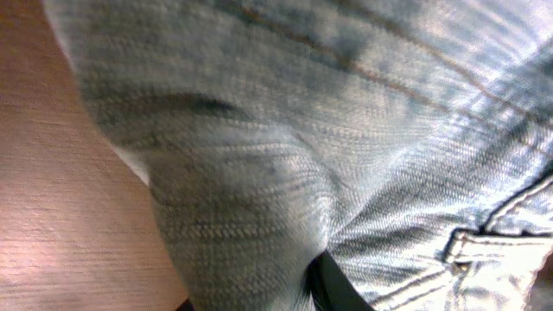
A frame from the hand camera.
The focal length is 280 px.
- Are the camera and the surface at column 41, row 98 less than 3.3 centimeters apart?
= No
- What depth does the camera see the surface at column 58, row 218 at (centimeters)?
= 8.9
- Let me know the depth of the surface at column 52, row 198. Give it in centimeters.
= 8.6
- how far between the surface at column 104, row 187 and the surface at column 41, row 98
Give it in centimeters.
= 3.0
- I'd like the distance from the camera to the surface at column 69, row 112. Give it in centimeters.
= 7.9
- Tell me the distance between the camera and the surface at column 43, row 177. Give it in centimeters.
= 8.3
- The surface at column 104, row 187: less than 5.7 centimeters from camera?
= No
